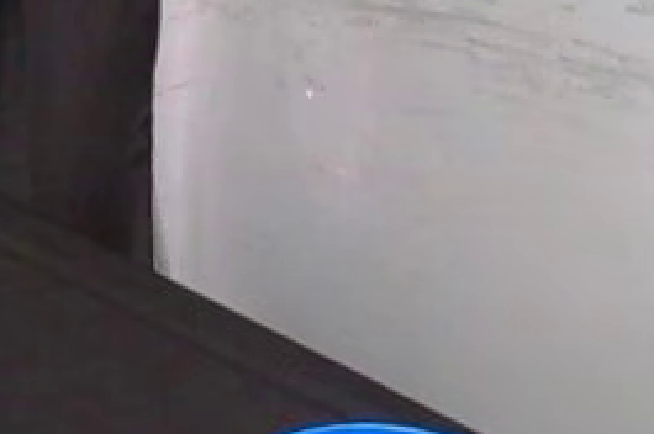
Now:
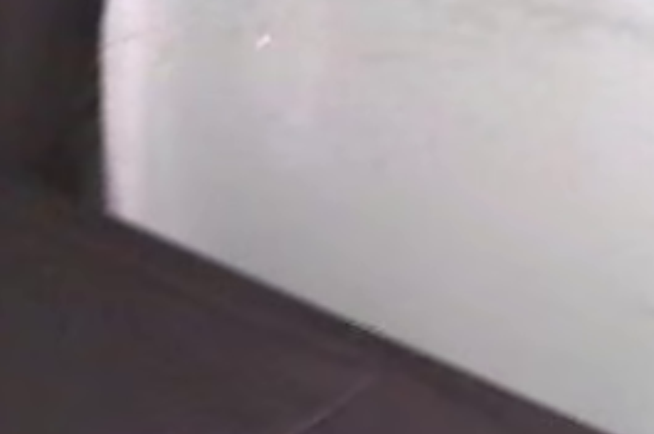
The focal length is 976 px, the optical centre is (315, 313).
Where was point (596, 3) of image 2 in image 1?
[642, 65]
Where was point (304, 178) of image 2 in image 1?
[346, 231]
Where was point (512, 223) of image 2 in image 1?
[555, 282]
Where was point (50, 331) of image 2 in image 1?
[85, 395]
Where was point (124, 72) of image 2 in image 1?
[171, 121]
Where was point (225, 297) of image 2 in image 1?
[261, 361]
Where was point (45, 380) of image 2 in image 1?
out of view
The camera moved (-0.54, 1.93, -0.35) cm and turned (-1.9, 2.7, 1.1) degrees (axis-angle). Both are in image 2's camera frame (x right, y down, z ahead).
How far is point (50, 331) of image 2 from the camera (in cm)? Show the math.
Same point in image 1: (85, 395)
Lens distortion: small
Corrected for the turn = (85, 395) rotated by (1.9, -2.7, -1.1) degrees = (38, 368)
Parallax in y = 368 - 331 = 37 px
Pixels from centre = 368 - 313 = 55 px
Depth = (focal length × move down - pixels from centre × move ahead) / parallax = (976 × 1.93 - 55 × (-0.35)) / 37 = (1883.68 - (-19.25)) / 37 = 1902.93 / 37 = 51.4 cm
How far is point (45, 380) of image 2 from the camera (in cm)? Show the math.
Same point in image 1: out of view, so can't triangulate
Depth ≈ 46.3 cm
